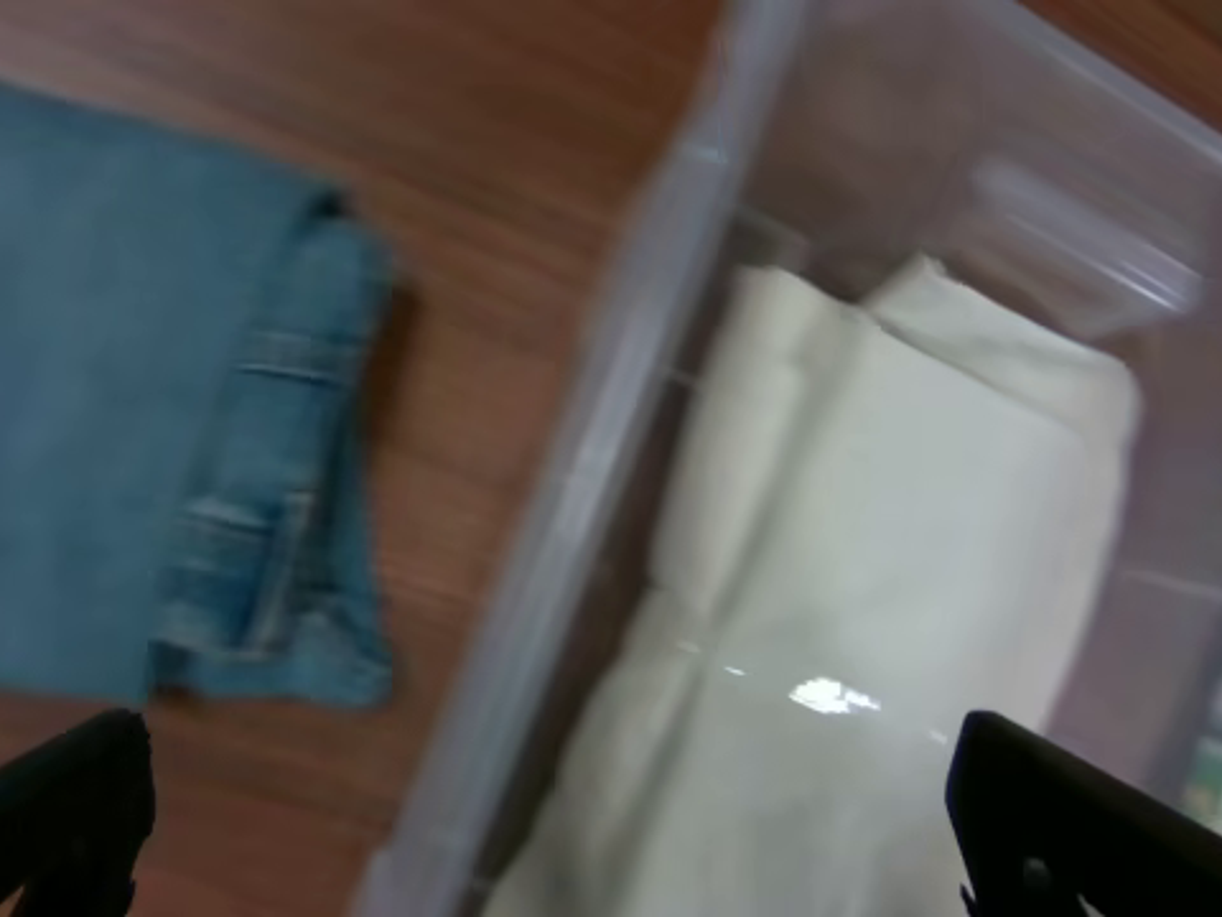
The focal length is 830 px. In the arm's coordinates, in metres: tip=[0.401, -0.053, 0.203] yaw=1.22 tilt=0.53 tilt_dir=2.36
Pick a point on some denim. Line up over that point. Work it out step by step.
Denim: at (64, 294)
Going straight down, the gripper lands at: (418, 561)
Error right in the image: about -0.105 m
Error up in the image: about 0.083 m
Image right, in the arm's axes = (cos(yaw), sin(yaw)) = (cos(1.22), sin(1.22)) = (0.344, 0.939)
Image up, in the arm's axes = (-sin(yaw), cos(yaw)) = (-0.939, 0.344)
Move = error right * image right + error up * image up = -0.105 * (0.344, 0.939) + 0.083 * (-0.939, 0.344) = (-0.114, -0.070) m
Goal = tip + move = (0.401, -0.053) + (-0.114, -0.070) = (0.287, -0.123) m
Length of the move = sqrt((-0.114)^2 + (-0.070)^2) = 0.134 m
Lined up before the move (within 0.02 m)? 0.134 >= 0.02, so no
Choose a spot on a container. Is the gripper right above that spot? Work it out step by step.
Container: at (907, 126)
Going straight down, the gripper lands at: (418, 561)
Error right in the image: about 0.134 m
Error up in the image: about 0.136 m
Image right, in the arm's axes = (cos(yaw), sin(yaw)) = (cos(1.22), sin(1.22)) = (0.344, 0.939)
Image up, in the arm's axes = (-sin(yaw), cos(yaw)) = (-0.939, 0.344)
Move = error right * image right + error up * image up = 0.134 * (0.344, 0.939) + 0.136 * (-0.939, 0.344) = (-0.082, 0.173) m
Goal = tip + move = (0.401, -0.053) + (-0.082, 0.173) = (0.319, 0.120) m
Length of the move = sqrt((-0.082)^2 + 0.173^2) = 0.191 m
Lined up (within 0.02 m)? 0.191 >= 0.02, so no
